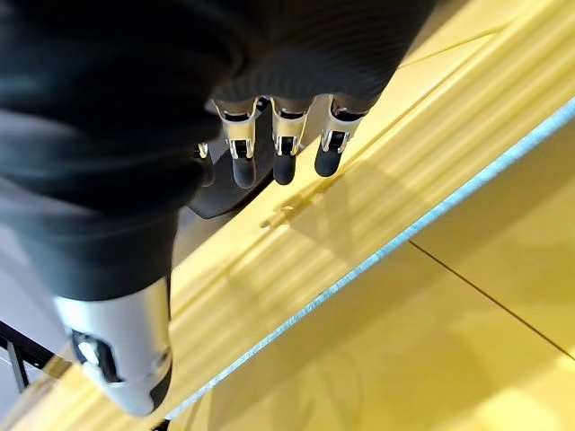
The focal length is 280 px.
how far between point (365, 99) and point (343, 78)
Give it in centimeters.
around 1.8 cm
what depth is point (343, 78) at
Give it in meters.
around 0.085 m
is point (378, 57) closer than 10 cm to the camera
yes
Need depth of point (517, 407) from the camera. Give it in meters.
around 0.260 m
